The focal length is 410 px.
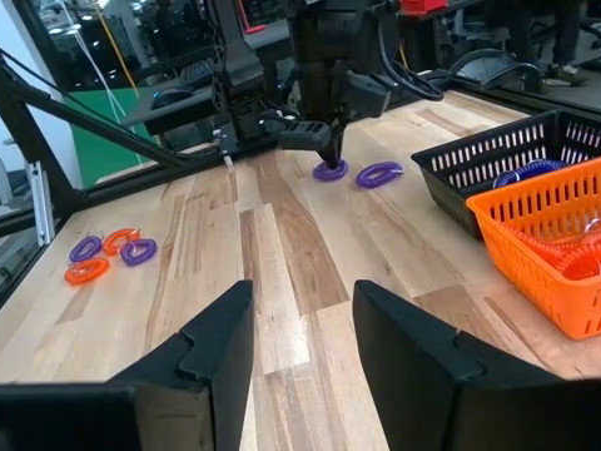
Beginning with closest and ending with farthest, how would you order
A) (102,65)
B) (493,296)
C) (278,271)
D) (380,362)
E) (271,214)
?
(380,362) < (493,296) < (278,271) < (271,214) < (102,65)

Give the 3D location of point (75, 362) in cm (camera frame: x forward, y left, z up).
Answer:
(35.4, 20.5, -12.5)

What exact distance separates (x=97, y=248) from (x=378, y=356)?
54.0 cm

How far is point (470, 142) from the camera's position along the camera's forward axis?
0.41 metres

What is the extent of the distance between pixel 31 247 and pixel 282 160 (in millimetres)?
436

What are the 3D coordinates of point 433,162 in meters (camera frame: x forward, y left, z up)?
(0.417, -0.132, 0.063)

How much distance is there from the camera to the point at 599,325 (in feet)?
0.80

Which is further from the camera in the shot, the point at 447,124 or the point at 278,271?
the point at 447,124

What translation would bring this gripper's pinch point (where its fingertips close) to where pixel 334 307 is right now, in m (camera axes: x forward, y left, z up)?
(0.223, -0.025, -0.047)

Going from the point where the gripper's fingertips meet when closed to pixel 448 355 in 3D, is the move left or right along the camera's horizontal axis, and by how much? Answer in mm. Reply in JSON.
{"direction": "right", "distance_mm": 21}

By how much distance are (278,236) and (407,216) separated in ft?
0.46

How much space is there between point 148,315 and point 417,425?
1.189ft

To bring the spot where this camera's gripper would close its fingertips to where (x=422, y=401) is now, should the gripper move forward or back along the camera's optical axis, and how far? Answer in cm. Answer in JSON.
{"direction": "back", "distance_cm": 3.8}

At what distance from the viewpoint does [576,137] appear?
1.307ft

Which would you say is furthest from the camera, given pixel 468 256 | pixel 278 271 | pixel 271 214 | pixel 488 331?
pixel 271 214

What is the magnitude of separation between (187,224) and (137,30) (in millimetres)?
3487

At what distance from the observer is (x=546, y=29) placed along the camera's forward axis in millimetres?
3008

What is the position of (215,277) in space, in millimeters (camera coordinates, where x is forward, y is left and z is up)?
(416, 88, -54)

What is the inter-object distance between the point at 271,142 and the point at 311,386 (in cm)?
51.5

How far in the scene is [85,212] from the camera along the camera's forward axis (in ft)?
2.30

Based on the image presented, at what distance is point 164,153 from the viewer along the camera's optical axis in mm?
718

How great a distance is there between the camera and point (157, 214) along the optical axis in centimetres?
60.1

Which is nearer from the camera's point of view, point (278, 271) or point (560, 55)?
point (278, 271)

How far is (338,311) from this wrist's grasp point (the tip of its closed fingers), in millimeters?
225

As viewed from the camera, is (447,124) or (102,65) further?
(102,65)

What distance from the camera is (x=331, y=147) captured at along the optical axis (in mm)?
526

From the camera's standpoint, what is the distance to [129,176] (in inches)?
30.08
